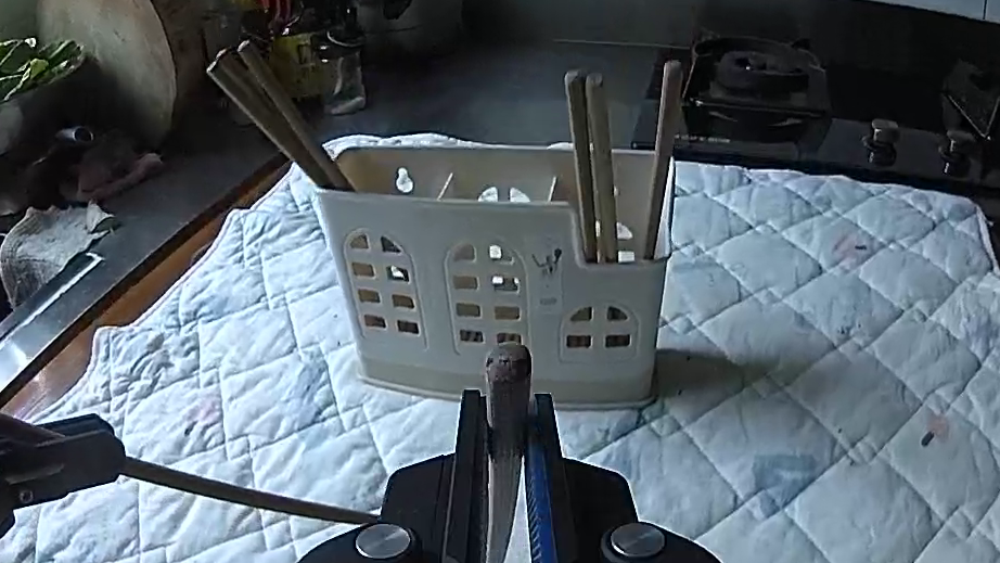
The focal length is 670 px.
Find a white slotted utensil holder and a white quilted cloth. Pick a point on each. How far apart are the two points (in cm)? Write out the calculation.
White slotted utensil holder: pixel (453, 244), depth ≈ 34.6 cm
White quilted cloth: pixel (857, 410), depth ≈ 36.6 cm
Difference in the image plane ≈ 26.8 cm
Depth difference = 36.6 - 34.6 = 2.0 cm
Total distance = √(difference in the image plane² + depth difference²) = √(26.8² + 2.0²) = 26.9 cm
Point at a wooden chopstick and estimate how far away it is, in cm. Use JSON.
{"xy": [652, 225], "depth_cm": 34.3}
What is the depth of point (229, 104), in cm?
90.5
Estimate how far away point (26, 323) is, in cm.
53.3
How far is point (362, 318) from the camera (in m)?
0.397
